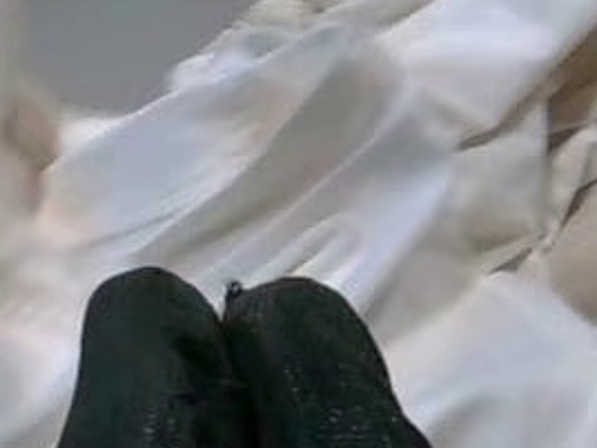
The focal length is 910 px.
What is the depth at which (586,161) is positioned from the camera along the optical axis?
30.2cm

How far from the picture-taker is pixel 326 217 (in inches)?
7.62

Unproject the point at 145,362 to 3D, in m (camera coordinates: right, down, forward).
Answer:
(-0.012, 0.011, 0.071)

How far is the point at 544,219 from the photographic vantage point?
29.4 centimetres

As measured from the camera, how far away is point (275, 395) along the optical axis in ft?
0.238

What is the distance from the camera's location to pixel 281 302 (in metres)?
0.083

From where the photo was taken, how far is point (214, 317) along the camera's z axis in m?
0.084

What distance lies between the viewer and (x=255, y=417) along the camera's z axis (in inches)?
2.89

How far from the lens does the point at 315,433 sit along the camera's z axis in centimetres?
6.7

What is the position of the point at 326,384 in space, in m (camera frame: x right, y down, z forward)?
(0.002, 0.013, 0.072)

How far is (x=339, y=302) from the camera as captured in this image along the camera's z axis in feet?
0.283
